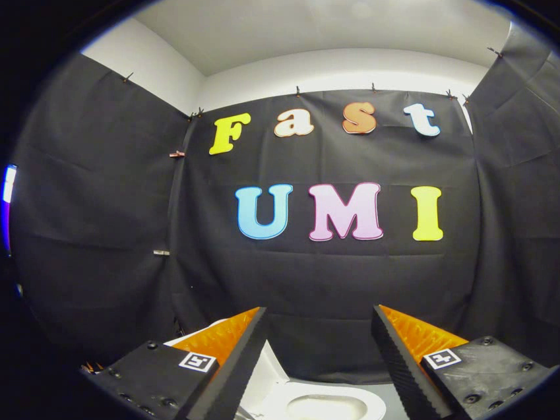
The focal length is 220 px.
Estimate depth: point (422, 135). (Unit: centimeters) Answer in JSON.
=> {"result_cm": 99.0}
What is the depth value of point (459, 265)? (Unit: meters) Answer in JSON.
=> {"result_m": 0.738}
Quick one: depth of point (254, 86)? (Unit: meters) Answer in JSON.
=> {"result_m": 1.793}
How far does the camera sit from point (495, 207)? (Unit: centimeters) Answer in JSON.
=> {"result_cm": 66.5}
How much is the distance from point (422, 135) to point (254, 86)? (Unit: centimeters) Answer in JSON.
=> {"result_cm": 162.0}
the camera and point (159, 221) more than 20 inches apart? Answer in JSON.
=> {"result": true}
